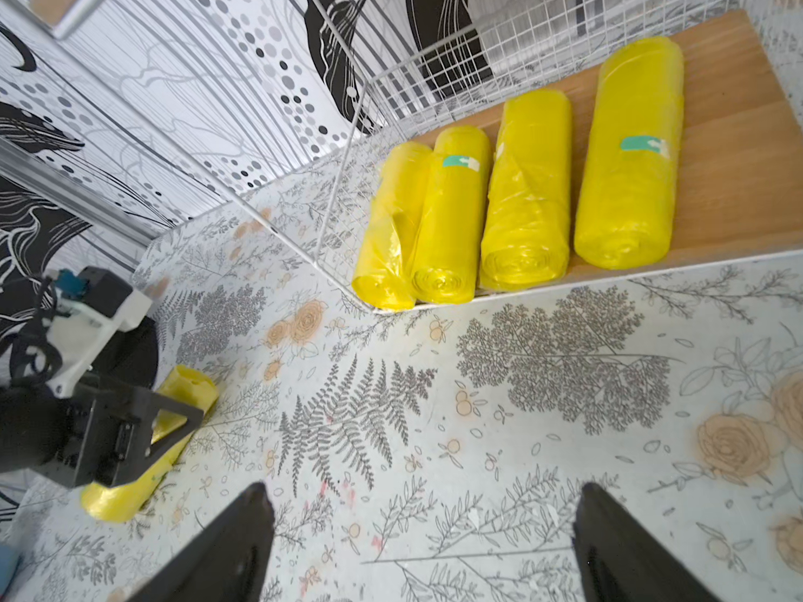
Query: As the wrist camera sees it, which direction, left or right, brings the gripper toward contact with the teal label at pixel [639, 143]?
a) left
b) right
Result: b)
Query: Which side edge of the image, left or right, would the teal label at pixel [639, 143] reach first if pushed sideways along the shortest route out?
a) right
b) left
Result: a)
Query: Suppose a robot must pull the yellow roll at pixel [628, 194], not push it, so it ends up further off-centre in the image. Which side of the yellow roll at pixel [628, 194] should the gripper hold, right or left?
a) right
b) left
Result: a)
